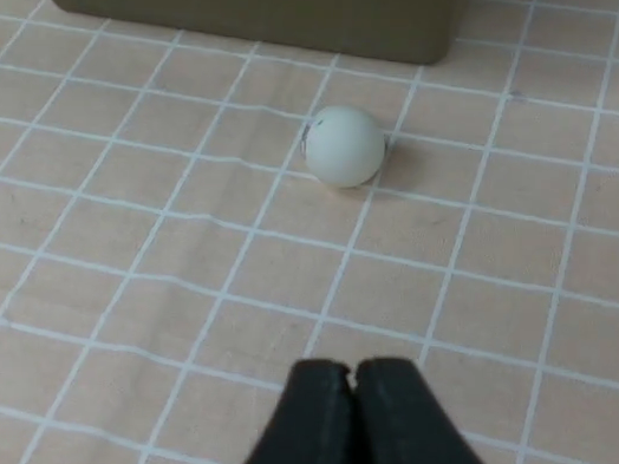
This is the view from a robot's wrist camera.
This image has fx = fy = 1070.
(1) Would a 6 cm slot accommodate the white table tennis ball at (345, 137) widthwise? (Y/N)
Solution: Y
